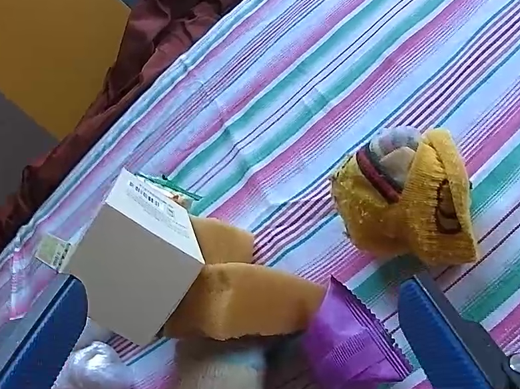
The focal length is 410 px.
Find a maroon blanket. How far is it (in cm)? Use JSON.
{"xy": [185, 2], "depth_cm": 58.9}
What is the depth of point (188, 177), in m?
0.342
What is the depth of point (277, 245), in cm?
25.2
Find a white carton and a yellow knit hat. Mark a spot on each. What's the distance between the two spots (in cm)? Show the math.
White carton: at (137, 260), depth ≈ 16.4 cm
Yellow knit hat: at (403, 194), depth ≈ 16.7 cm
Offset in the image plane ≈ 11.6 cm
Depth offset = 16.7 - 16.4 = 0.3 cm
Straight-line distance = √(offset in the image plane² + depth offset²) = √(11.6² + 0.3²) = 11.6 cm
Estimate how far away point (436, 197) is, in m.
0.162
